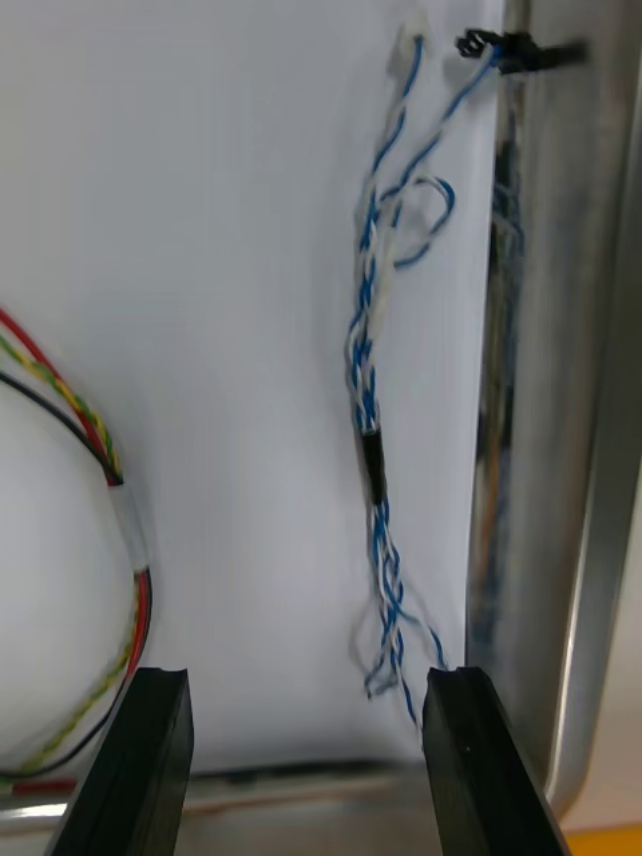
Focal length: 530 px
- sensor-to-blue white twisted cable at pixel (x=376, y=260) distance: 11.8 cm
